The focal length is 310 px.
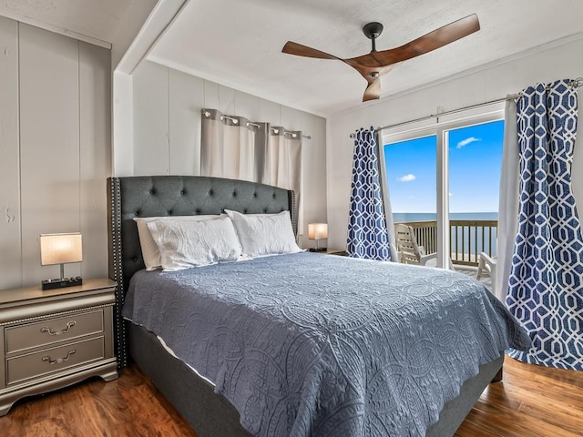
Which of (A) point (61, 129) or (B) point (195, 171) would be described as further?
(B) point (195, 171)

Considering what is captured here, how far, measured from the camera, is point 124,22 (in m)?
2.39

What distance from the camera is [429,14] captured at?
228 cm

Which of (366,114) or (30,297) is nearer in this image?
(30,297)

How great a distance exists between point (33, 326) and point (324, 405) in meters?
2.03

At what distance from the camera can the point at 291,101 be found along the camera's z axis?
400 cm

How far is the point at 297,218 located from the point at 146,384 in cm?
239

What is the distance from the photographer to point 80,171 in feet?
8.58

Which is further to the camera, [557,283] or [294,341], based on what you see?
[557,283]

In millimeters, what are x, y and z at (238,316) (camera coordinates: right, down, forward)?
(-229, 421, 1354)

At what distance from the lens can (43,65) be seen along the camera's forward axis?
2.45m

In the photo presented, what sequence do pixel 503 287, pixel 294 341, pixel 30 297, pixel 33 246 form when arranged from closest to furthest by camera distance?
1. pixel 294 341
2. pixel 30 297
3. pixel 33 246
4. pixel 503 287

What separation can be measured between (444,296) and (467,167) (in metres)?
2.35

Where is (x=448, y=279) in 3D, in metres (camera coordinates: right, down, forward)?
(0.93, 0.36, 1.87)

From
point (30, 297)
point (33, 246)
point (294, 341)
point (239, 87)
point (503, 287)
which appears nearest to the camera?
point (294, 341)

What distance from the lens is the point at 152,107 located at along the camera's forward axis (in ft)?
9.68

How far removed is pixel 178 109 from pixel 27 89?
115 cm

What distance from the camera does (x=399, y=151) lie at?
4031mm

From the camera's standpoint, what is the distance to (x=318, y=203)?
4500 millimetres

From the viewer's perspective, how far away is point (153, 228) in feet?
8.18

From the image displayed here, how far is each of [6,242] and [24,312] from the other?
0.66 m

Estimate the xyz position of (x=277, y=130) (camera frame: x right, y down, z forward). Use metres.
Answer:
(-0.17, -1.08, 3.85)

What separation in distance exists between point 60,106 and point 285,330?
2639mm
